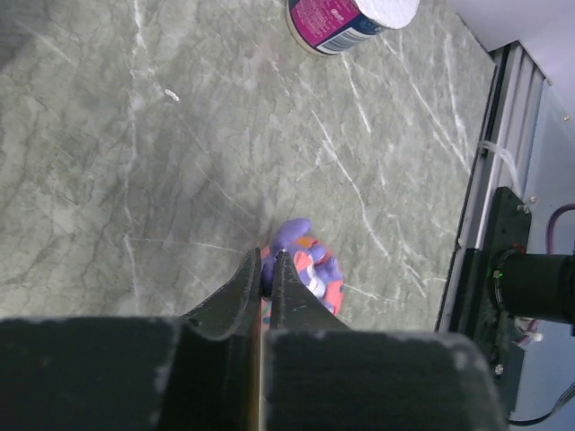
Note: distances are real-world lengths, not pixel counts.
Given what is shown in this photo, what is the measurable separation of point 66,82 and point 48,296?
10.4 centimetres

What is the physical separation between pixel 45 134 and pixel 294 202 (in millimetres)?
144

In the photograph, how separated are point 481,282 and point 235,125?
284 millimetres

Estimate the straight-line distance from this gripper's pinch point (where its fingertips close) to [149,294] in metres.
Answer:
0.080

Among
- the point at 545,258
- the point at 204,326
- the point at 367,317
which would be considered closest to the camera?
the point at 204,326

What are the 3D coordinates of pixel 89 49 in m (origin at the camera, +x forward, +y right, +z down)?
(0.178, -0.101, -0.086)

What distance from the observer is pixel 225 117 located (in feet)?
0.709

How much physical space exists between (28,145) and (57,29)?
0.197 ft

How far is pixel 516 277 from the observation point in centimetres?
33.1

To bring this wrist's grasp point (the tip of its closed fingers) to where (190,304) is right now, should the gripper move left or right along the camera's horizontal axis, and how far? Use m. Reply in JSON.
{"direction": "left", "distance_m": 0.048}

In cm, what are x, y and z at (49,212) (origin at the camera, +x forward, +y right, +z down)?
(16.5, -11.2, -0.3)

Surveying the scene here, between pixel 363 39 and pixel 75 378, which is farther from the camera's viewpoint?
pixel 363 39

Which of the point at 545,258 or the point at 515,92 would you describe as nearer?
the point at 545,258

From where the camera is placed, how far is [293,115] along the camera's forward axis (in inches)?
9.58

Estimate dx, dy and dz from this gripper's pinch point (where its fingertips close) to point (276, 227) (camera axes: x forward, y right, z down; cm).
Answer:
(8.1, -0.1, -1.1)

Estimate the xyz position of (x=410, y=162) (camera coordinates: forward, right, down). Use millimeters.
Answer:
(308, 109, -48)

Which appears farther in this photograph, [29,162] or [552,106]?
[552,106]

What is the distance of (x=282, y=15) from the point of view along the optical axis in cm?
24.4

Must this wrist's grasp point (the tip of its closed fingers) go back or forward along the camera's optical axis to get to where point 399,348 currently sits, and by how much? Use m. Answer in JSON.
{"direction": "back", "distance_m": 0.117}

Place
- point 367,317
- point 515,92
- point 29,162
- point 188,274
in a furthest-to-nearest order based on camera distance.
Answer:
point 515,92
point 367,317
point 188,274
point 29,162

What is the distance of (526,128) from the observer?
1.401 ft

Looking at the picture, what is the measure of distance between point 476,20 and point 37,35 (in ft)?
1.492

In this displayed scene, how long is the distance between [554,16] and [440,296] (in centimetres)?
34.1

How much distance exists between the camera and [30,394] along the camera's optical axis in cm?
3.0

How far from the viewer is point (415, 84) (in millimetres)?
319

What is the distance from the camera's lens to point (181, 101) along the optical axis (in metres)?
0.202

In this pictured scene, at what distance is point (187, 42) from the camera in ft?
0.675
